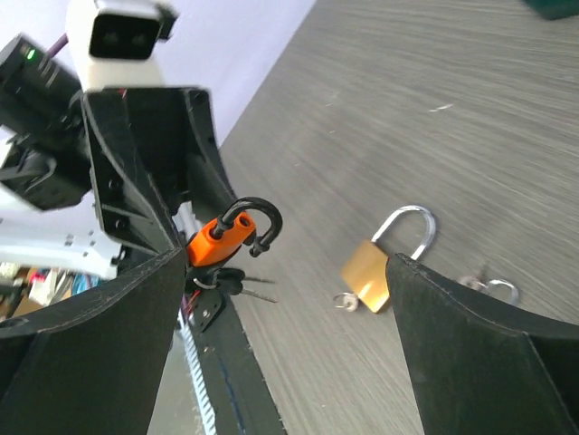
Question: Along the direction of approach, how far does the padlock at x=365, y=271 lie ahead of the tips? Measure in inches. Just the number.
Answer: 4.2

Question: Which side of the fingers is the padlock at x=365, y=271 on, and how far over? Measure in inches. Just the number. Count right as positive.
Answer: 3.1

